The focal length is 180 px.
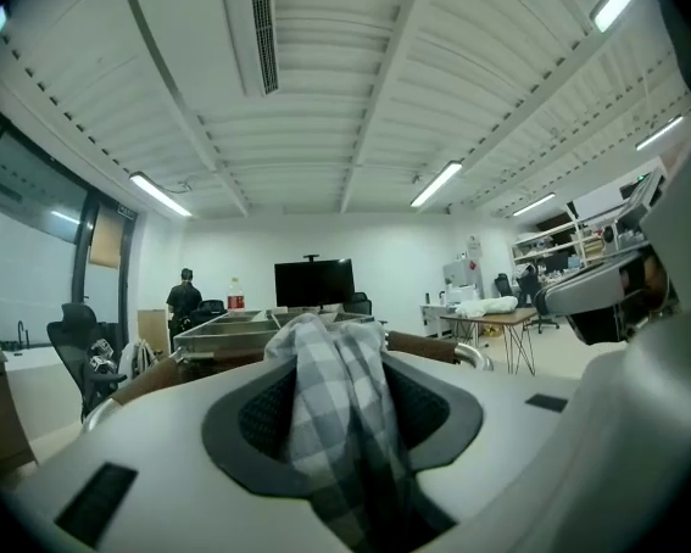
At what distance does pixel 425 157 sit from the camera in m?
2.264

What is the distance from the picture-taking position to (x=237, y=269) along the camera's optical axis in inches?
115.82

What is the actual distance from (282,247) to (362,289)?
1638mm

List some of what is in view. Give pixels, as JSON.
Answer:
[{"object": "checked cloth", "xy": [328, 431]}]

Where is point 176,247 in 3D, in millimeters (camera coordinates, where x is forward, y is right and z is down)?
(2604, -3068, -461)

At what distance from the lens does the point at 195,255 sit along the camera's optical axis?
109.58 inches

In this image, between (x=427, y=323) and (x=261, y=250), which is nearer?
(x=261, y=250)

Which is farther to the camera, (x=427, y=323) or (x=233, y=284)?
(x=427, y=323)

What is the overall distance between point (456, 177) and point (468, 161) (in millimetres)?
370

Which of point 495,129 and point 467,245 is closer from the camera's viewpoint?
point 495,129

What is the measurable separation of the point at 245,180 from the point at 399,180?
8.156ft

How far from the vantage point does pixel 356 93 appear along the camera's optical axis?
4.095ft

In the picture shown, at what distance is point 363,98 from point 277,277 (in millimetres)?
2546

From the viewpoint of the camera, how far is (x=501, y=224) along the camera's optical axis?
4177mm

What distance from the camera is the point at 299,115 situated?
1430 mm

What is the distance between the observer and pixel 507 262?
4031mm

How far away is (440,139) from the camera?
188.5cm

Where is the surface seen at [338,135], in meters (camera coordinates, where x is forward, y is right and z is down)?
(1.790, -0.085, -1.633)
